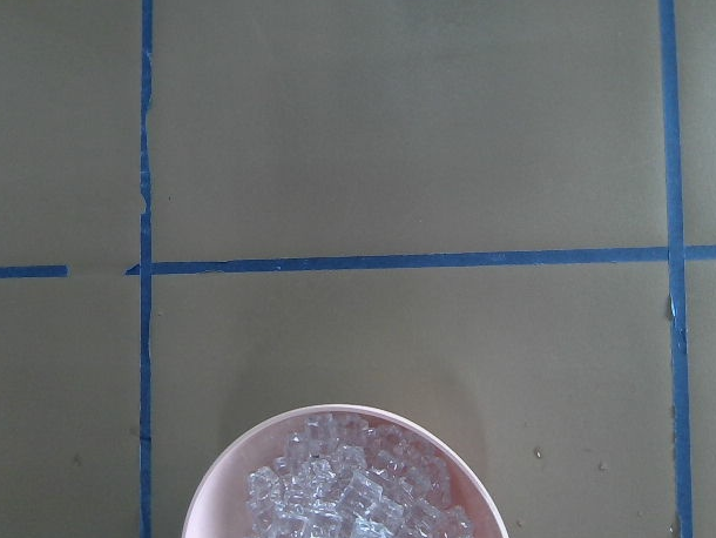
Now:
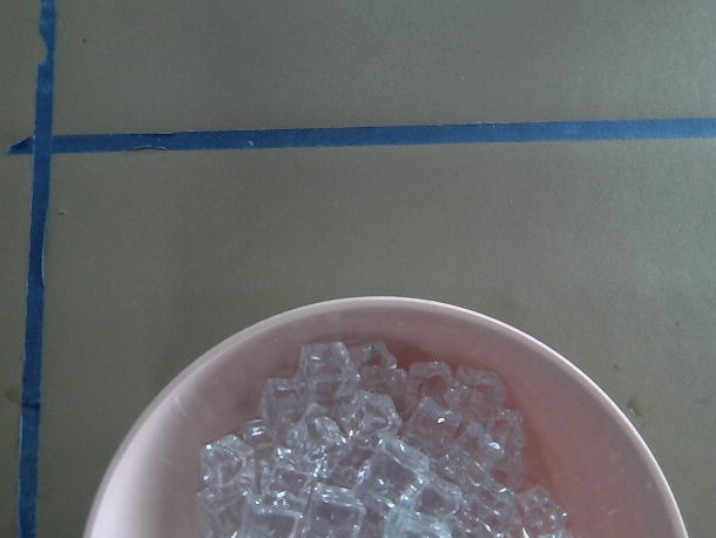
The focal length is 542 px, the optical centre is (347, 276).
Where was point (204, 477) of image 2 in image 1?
[250, 493]
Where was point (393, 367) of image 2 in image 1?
[364, 428]
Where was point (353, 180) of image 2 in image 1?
[347, 293]
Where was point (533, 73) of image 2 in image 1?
[471, 217]
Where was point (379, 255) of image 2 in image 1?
[364, 345]
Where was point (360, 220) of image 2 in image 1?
[351, 320]
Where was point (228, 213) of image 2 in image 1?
[264, 315]
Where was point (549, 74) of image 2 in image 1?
[483, 218]
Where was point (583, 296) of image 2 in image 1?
[504, 376]
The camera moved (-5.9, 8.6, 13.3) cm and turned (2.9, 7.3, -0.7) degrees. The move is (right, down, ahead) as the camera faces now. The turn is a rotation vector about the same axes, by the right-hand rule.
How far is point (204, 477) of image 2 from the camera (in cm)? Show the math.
Same point in image 1: (250, 493)
Lens distortion: small
Without the rotation = (250, 493) rotated by (-2.9, -7.3, 0.7) degrees = (171, 532)
Parallax in y = 532 - 477 = 55 px
Pixels from centre = 532 - 276 = 256 px
Depth = (focal length * move down - pixels from centre * move ahead) / parallax = (542 * 8.6 - 256 * 13.3) / 55 = (4661.2 - 3404.8) / 55 = 1256.4 / 55 = 22.8 cm
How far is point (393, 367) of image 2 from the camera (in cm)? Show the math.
Same point in image 1: (364, 428)
Lens distortion: small
Without the rotation = (364, 428) rotated by (-2.9, -7.3, 0.7) degrees = (292, 459)
Parallax in x = 292 - 393 = -101 px
Pixels from centre = 292 - 347 = -55 px
Depth = (focal length * move right - pixels from centre * move ahead) / parallax = (542 * (-5.9) - (-55) * 13.3) / (-101) = (-3197.8 - (-731.5)) / (-101) = -2466.3 / (-101) = 24.4 cm
